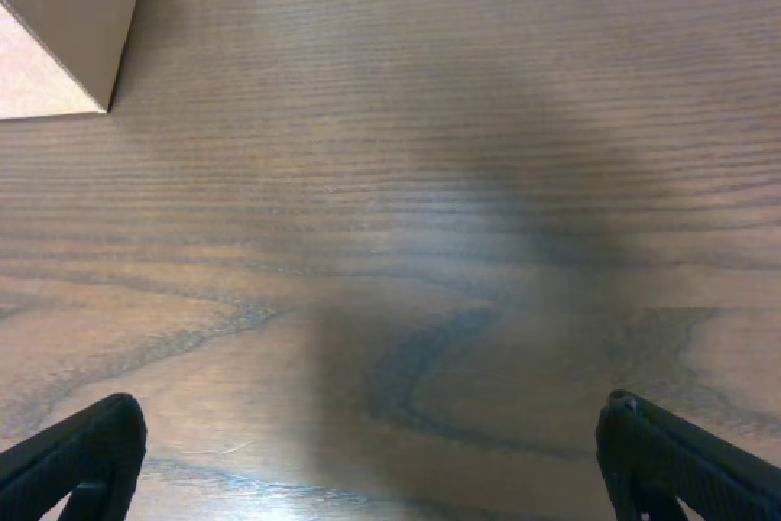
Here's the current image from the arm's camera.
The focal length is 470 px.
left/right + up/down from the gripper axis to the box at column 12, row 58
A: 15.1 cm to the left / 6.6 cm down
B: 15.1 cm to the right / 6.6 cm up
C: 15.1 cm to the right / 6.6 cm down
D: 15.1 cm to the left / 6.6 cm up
D: 15.1 cm to the left / 6.6 cm up
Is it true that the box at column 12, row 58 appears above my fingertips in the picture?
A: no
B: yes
B: yes
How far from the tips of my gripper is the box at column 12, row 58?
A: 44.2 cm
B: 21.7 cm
B: 21.7 cm
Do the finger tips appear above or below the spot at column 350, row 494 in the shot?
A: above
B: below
A: above
